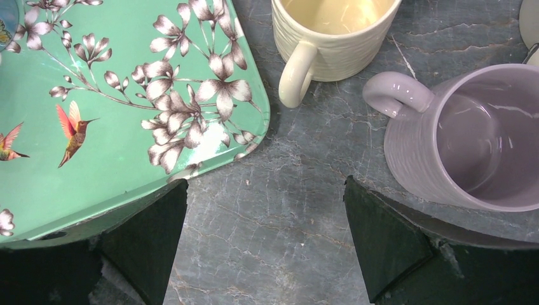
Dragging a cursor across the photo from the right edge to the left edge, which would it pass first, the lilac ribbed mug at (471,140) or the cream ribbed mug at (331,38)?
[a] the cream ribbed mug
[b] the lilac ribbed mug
[b]
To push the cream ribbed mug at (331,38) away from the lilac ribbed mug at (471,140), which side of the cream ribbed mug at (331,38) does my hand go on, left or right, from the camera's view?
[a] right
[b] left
[a]
